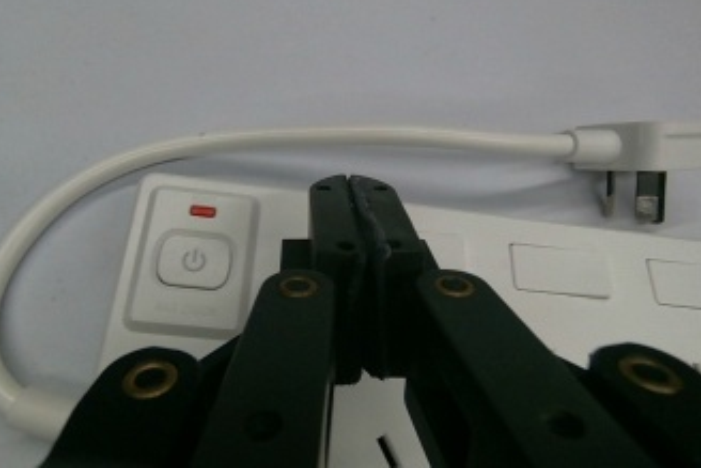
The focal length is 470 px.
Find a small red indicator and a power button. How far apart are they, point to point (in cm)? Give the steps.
Small red indicator: pixel (204, 212), depth ≈ 12.3 cm
Power button: pixel (195, 257), depth ≈ 11.8 cm
Difference in the image plane ≈ 1.1 cm
Depth difference = 12.3 - 11.8 = 0.5 cm
Distance = √(difference in the image plane² + depth difference²) = √(1.1² + 0.5²) = 1.2 cm
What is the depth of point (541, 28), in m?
0.208
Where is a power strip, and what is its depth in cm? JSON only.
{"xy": [601, 287], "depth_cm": 13.3}
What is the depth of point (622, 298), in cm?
13.3
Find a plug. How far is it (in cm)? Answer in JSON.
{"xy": [663, 146], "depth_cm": 14.5}
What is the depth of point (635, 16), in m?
0.220
